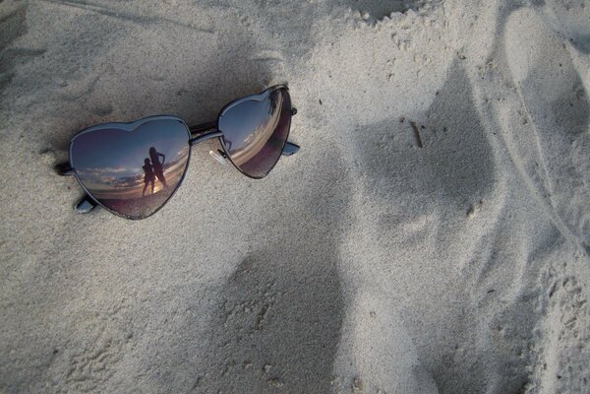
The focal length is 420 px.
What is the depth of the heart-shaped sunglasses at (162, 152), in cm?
23.5
